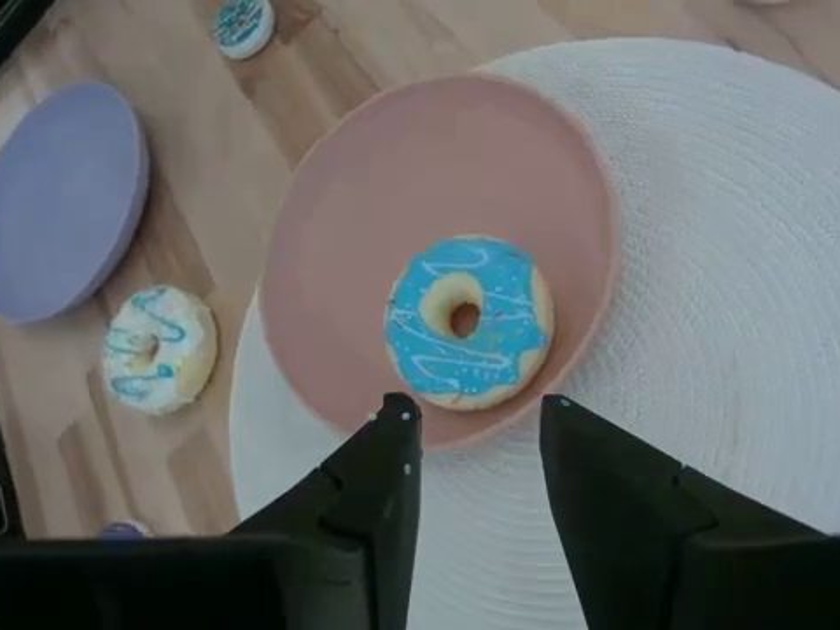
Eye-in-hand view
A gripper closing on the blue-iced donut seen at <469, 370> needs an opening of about 8 centimeters.
